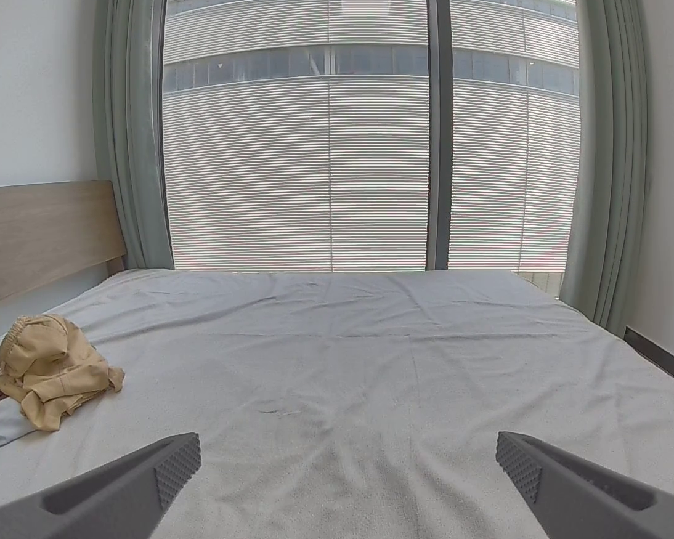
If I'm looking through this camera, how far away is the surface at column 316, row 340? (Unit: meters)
0.81

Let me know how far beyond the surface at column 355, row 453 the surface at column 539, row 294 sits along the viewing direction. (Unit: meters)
0.65

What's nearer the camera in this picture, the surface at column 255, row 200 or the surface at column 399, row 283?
surface at column 399, row 283

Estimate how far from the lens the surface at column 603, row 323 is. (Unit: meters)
1.34

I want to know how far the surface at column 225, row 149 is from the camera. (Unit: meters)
1.52

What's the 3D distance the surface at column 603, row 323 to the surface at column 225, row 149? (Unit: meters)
2.14

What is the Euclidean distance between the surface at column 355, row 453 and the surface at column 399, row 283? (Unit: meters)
0.88

